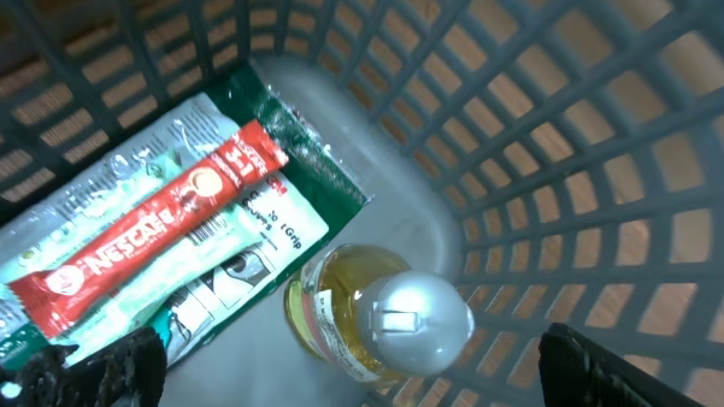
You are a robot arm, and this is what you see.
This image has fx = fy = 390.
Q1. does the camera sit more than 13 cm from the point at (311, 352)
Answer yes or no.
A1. Yes

